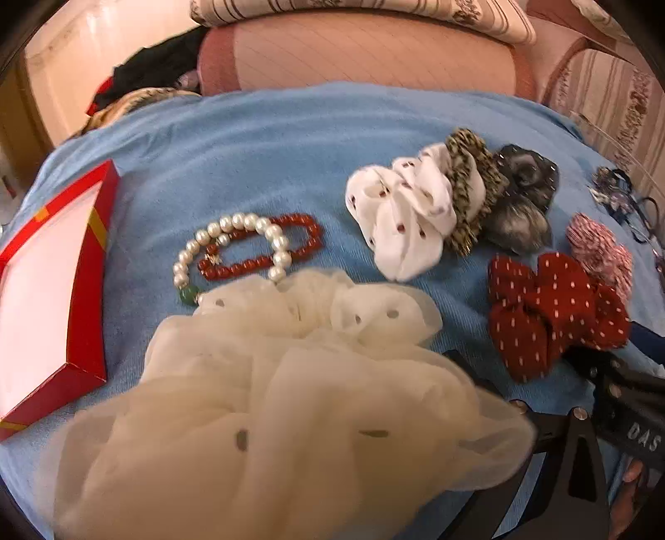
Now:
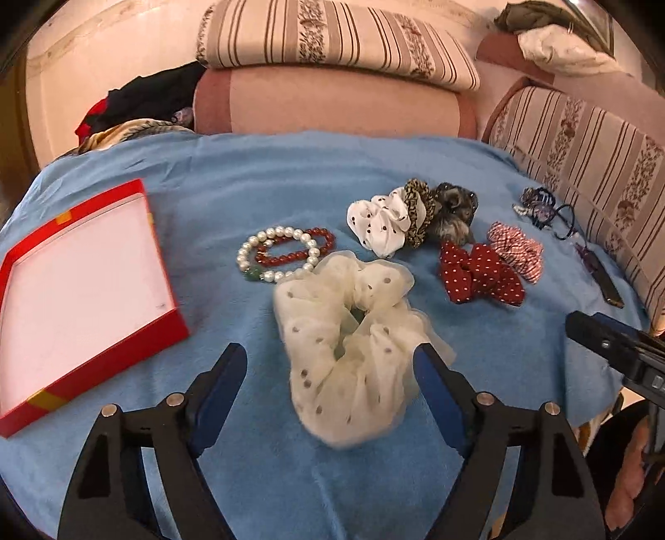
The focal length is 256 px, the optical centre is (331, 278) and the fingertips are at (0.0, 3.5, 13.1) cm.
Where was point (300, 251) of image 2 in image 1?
[263, 256]
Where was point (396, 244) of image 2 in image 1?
[424, 258]
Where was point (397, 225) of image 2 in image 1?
[429, 222]
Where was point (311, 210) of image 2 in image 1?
[297, 183]
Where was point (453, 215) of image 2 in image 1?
[525, 199]
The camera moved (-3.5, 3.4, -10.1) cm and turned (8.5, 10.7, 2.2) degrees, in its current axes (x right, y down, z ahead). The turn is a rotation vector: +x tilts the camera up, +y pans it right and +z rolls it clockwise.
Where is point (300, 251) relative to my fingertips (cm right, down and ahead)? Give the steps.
Same point in image 1: (263, 256)
Lens distortion: small
With the camera's turn undone = (263, 256) rotated by (-8.5, -10.7, -2.2) degrees = (208, 298)
Shift in x = 208 - 300 = -92 px
Pixels from centre = 208 - 331 = -123 px
Depth = (focal length * move right - pixels from centre * move ahead) / shift = (256 * (-3.5) - (-123) * (-10.1)) / (-92) = (-896 - 1242.3) / (-92) = -2138.3 / (-92) = 23.2 cm
Right of the camera = (x - centre x) * depth / focal length = (300 - 331) * 23.2 / 256 = -2.8 cm
Down from the camera = (y - centre y) * depth / focal length = (251 - 278) * 23.2 / 256 = -2.4 cm
Offset = (right, down, depth) - fingertips = (-2.8, -2.4, 23.2) - (0.0, 3.5, 13.1) = (-2.8, -5.9, 10.1) cm
Between the fingers? no
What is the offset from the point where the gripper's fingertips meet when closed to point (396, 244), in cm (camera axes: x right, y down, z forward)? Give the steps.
Same point in image 1: (424, 258)
Lens distortion: small
With the camera's turn undone = (424, 258) rotated by (-8.5, -10.7, -2.2) degrees = (373, 294)
Shift in y = 294 - 244 = 50 px
Pixels from centre = 294 - 278 = 16 px
Depth = (focal length * move down - pixels from centre * move ahead) / shift = (256 * 3.4 - 16 * (-10.1)) / 50 = (870.4 - (-161.6)) / 50 = 1032 / 50 = 20.6 cm
Right of the camera: about 5.4 cm
Down from the camera: about -2.8 cm
Offset = (right, down, depth) - fingertips = (5.4, -2.8, 20.6) - (0.0, 3.5, 13.1) = (5.4, -6.3, 7.5) cm
Between the fingers? no
